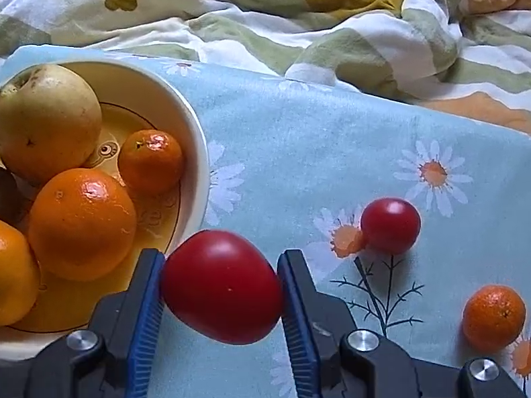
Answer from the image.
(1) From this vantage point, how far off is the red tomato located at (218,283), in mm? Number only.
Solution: 102
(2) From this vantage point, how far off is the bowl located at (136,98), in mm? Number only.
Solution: 267
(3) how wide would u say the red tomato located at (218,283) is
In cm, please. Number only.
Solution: 3.4
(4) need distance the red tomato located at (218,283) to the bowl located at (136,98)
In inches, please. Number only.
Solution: 7.4
